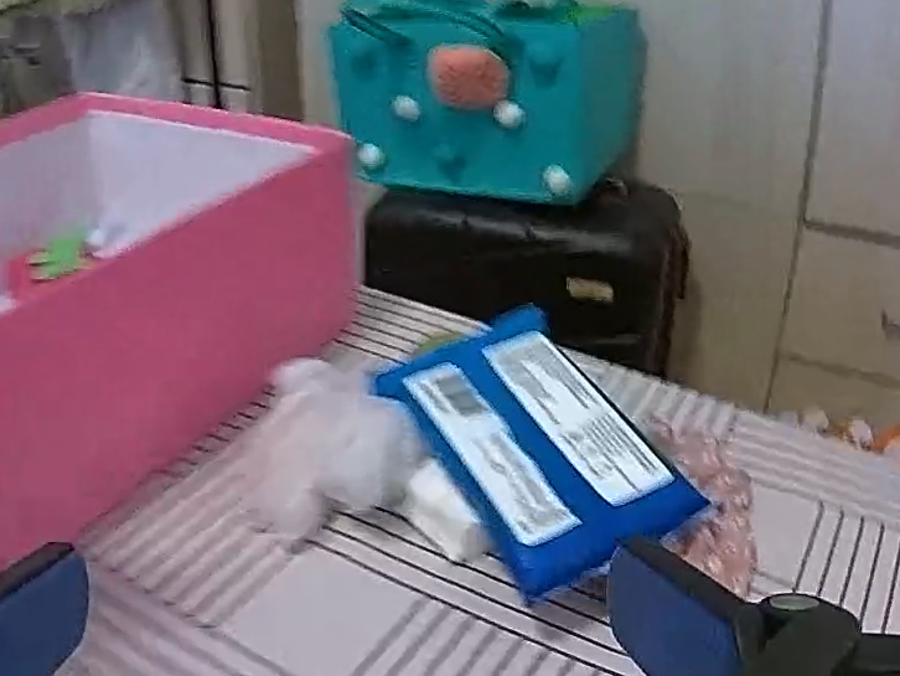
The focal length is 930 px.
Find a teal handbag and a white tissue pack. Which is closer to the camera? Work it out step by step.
Teal handbag: at (486, 94), depth ≈ 93.6 cm
White tissue pack: at (449, 516), depth ≈ 34.7 cm
Depths: 34.7 < 93.6
Closer to the camera: white tissue pack
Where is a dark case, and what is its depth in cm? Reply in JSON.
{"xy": [529, 262], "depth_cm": 98.1}
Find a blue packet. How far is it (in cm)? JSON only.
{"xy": [536, 448], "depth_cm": 34.0}
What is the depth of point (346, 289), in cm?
49.8
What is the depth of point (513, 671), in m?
0.300
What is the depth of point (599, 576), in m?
0.339
